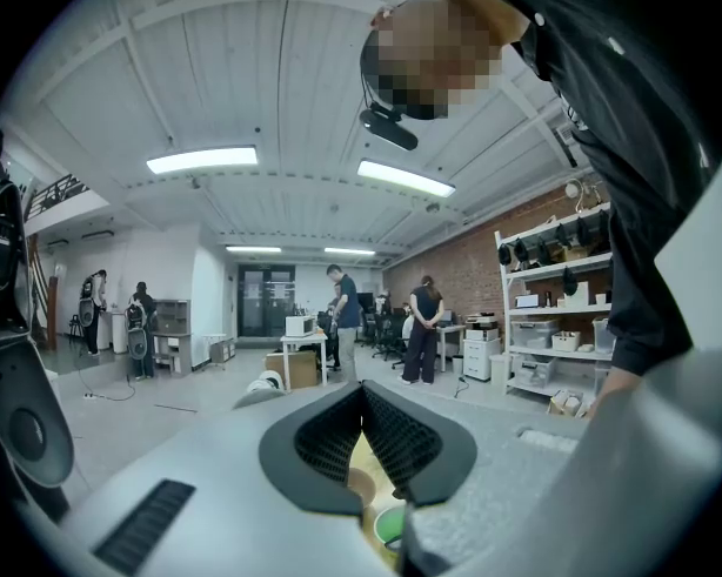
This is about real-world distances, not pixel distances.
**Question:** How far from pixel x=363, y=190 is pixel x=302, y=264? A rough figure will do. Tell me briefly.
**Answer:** It comes to 3.6 meters.

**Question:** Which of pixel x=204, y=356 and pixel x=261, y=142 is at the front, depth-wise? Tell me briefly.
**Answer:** Pixel x=261, y=142, I think.

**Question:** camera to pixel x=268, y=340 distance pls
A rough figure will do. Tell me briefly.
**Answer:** I'd say 5.2 meters.

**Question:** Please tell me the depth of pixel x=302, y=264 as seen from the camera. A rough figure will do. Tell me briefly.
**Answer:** Maybe 5.4 meters.

